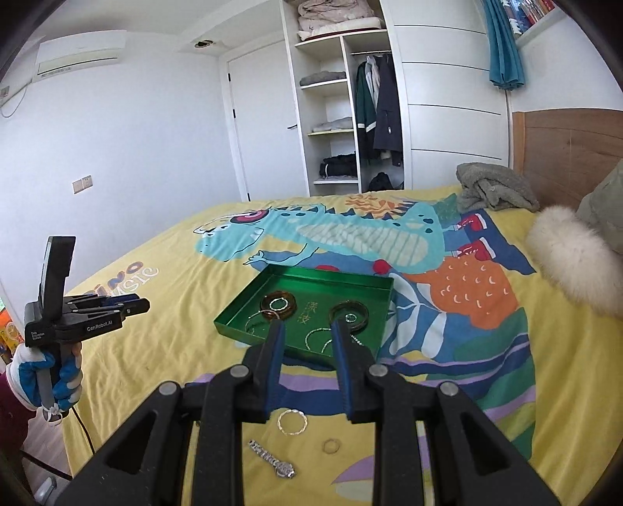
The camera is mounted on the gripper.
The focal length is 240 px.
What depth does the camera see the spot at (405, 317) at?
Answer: 39.3 cm
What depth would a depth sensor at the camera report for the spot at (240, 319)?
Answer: 46.8 cm
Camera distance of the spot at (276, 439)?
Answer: 24.9 cm
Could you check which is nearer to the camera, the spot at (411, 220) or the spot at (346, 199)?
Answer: the spot at (411, 220)
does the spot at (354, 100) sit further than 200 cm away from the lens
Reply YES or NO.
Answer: NO
